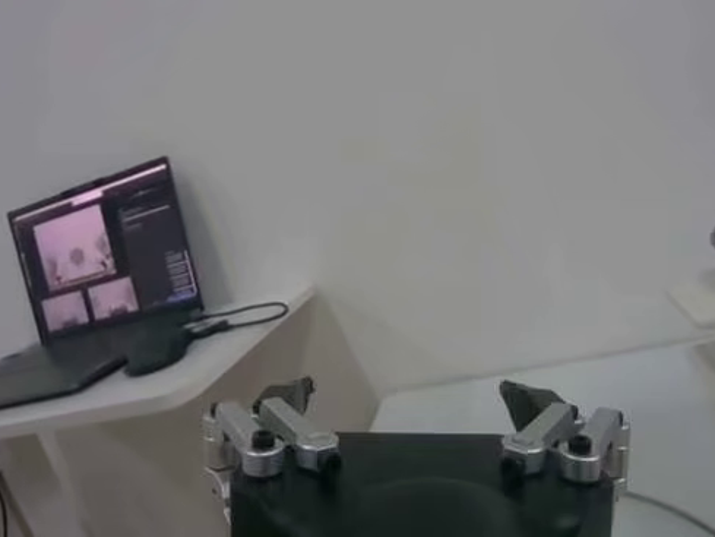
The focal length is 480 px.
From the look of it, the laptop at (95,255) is 32.9 inches from the camera.
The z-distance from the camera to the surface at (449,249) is 27.4 inches.
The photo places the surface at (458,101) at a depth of 25.4 inches.
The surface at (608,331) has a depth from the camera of 25.8 inches.
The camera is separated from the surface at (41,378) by 25.3 inches.
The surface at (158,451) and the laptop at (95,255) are 15.0 inches apart.
